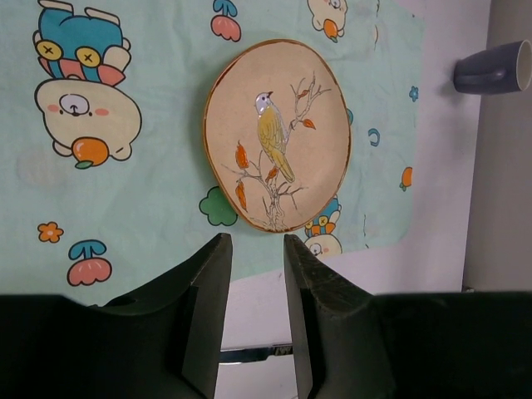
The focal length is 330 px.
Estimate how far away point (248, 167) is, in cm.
33.8
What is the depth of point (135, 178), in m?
0.277
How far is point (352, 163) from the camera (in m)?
0.446
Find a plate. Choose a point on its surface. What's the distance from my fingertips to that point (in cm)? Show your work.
Where the fingertips would meet: at (255, 239), depth ≈ 14.9 cm
Plate: at (278, 130), depth ≈ 35.4 cm
Ahead = object depth - fingertip depth = 35.4 - 14.9 = 20.5 cm
Right of the fingertips ≈ 1.6 cm
Down from the fingertips ≈ -9.6 cm
Straight-line distance = √(ahead² + right² + down²) = √(20.5² + 1.6² + (-9.6)²) = 22.7 cm
